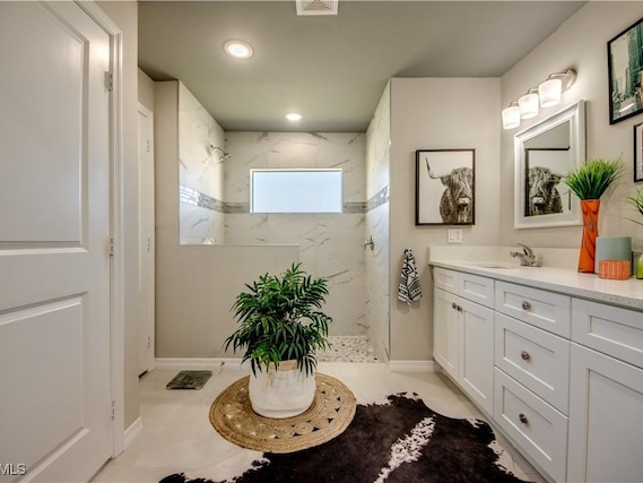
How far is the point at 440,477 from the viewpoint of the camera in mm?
1264

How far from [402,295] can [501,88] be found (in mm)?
1946

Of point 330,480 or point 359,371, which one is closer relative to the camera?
point 330,480

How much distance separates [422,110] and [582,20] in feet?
3.24

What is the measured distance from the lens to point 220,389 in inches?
77.6

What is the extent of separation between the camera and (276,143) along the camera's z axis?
346 centimetres

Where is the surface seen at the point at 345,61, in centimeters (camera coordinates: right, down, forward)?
(17, -138, 207)

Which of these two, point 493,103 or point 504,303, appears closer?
point 504,303

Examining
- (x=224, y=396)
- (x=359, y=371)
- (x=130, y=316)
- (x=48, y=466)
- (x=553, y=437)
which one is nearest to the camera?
(x=48, y=466)

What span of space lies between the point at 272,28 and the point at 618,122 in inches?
80.5

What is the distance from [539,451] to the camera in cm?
122

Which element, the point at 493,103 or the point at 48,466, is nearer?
the point at 48,466

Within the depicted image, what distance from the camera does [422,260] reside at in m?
2.36

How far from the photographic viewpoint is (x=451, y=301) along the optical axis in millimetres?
2020

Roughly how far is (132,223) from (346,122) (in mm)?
2580

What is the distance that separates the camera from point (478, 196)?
2368 millimetres

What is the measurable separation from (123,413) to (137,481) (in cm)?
32

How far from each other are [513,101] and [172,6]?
99.1 inches

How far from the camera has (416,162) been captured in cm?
234

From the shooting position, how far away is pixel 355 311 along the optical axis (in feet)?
11.4

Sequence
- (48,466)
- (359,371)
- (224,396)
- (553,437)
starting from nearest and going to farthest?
1. (48,466)
2. (553,437)
3. (224,396)
4. (359,371)

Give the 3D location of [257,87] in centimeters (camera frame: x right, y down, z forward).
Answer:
(-59, -138, 239)

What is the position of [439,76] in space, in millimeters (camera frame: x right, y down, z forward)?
(989, -1405, 2333)
